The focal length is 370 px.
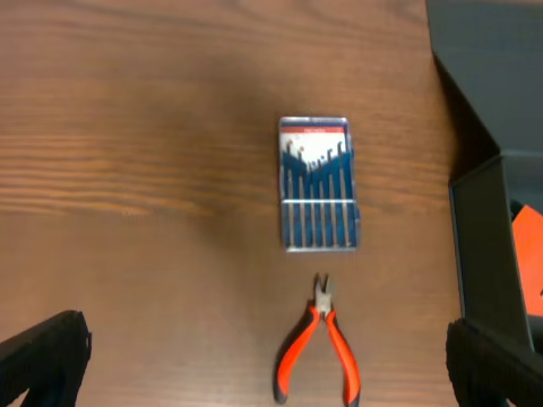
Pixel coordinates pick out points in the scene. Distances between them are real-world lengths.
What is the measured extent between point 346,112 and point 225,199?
155 mm

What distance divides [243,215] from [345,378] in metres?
0.168

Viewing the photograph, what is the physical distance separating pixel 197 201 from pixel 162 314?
10.5cm

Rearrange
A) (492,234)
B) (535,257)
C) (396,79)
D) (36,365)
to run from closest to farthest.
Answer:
(36,365), (492,234), (535,257), (396,79)

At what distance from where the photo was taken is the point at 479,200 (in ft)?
1.031

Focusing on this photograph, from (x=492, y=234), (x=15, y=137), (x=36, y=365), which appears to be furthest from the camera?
(x=15, y=137)

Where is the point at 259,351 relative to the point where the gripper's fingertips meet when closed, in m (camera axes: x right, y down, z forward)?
(-0.009, 0.093, 0.219)

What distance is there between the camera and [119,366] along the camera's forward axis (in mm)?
305

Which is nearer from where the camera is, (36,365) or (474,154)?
(36,365)

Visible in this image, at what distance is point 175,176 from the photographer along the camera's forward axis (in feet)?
1.153

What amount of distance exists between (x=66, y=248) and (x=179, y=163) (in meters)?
0.127

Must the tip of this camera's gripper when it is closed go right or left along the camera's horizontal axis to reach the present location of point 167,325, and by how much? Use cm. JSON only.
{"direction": "left", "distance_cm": 8.8}

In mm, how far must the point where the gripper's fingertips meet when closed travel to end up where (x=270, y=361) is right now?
240

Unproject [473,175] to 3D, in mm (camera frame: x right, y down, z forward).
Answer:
(179, -25, 324)

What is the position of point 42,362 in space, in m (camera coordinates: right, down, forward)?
(-0.049, 0.034, 0.077)

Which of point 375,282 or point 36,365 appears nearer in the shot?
point 36,365

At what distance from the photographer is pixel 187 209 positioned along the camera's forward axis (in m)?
0.344

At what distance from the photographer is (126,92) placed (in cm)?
37.2

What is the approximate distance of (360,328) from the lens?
0.324m

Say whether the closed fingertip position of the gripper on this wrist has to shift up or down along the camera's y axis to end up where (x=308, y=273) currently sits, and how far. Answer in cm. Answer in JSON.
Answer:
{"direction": "down", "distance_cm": 2.9}

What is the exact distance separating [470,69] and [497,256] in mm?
210

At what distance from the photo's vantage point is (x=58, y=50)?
380 millimetres

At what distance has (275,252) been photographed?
33.8cm

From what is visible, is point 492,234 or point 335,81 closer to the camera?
point 492,234

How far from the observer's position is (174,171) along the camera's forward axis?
0.353 meters

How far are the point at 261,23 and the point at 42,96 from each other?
0.789 feet

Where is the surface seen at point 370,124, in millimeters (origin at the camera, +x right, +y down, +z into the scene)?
(102, -81, 379)
